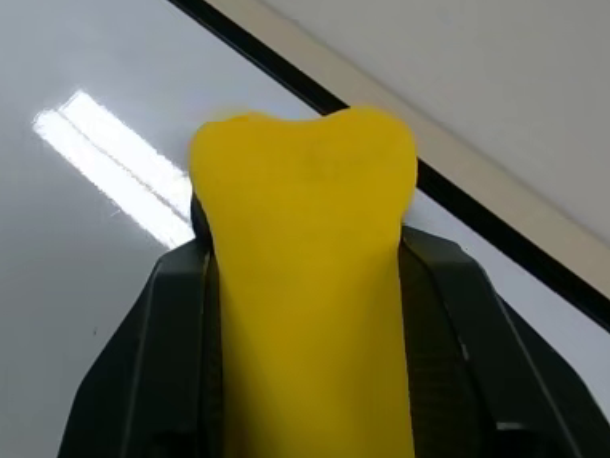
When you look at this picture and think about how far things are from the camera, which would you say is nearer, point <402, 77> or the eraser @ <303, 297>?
The nearer one is the eraser @ <303, 297>.
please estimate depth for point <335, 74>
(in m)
Its depth is about 0.122 m.
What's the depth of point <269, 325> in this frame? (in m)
Somewhere near 0.089 m.
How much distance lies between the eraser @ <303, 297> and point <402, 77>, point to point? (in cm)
Estimated: 5.5 cm.
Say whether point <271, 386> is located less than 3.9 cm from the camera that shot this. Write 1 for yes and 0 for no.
0
